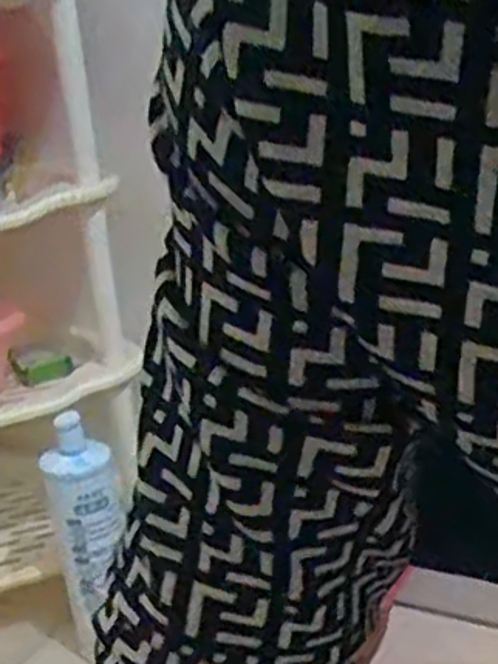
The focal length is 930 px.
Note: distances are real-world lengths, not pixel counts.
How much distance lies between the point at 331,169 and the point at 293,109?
0.053ft

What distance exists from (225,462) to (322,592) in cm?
6.0

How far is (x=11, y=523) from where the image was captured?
1.174m

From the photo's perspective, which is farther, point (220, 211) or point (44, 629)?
point (44, 629)

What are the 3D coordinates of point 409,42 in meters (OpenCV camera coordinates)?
(0.033, -0.059, 0.205)

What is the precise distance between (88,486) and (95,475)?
0.013 metres

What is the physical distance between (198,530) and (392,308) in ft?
0.334

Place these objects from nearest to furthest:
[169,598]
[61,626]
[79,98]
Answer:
[169,598]
[79,98]
[61,626]

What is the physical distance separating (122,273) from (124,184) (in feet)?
0.307

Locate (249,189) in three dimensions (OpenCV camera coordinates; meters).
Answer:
(0.000, -0.036, 0.247)

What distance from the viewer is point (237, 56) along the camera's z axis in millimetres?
225

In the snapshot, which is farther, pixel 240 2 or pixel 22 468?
pixel 22 468

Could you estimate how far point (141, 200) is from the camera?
103.7 cm

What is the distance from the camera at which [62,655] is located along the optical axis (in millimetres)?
1008

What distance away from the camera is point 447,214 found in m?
0.218

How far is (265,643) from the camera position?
0.968ft

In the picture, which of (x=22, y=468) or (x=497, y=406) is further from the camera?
(x=22, y=468)

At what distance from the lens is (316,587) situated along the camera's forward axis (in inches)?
11.42

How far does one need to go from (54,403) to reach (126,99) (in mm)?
328

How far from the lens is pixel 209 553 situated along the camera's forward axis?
0.289 metres

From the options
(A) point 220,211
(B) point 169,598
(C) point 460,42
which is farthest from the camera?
(B) point 169,598

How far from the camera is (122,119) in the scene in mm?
1006

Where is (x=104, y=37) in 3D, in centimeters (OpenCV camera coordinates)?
(-14.9, -29.6, 99.2)
